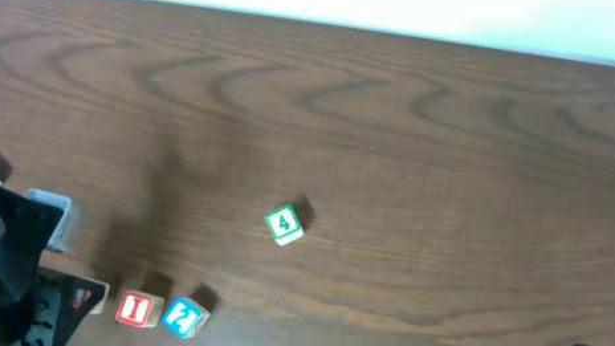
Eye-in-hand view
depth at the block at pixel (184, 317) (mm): 422
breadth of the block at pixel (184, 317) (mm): 35
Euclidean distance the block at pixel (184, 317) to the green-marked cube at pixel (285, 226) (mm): 133
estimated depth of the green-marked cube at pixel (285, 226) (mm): 441
